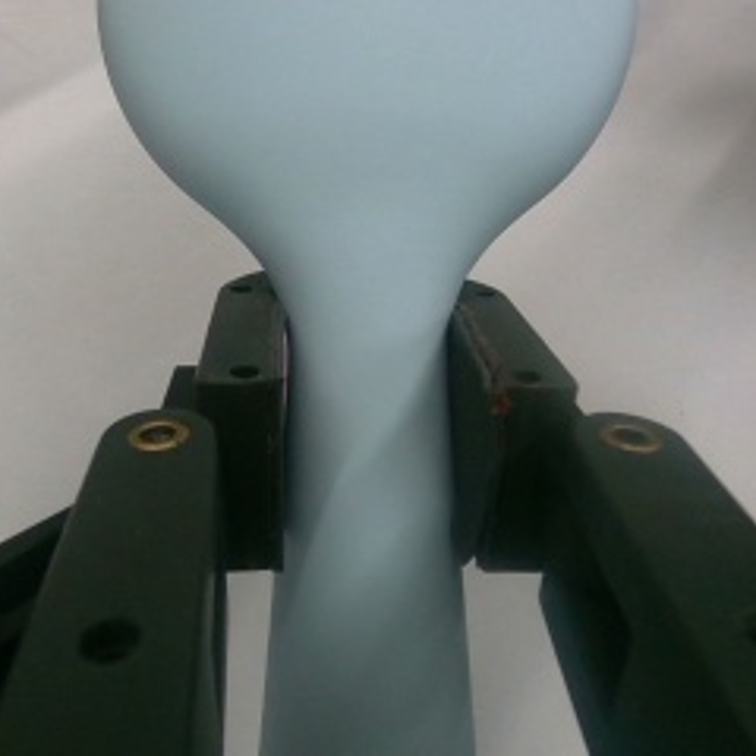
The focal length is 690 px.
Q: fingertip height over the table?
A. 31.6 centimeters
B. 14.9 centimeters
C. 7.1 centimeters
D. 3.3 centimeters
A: C
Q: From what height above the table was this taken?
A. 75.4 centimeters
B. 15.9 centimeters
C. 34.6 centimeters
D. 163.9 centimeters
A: B
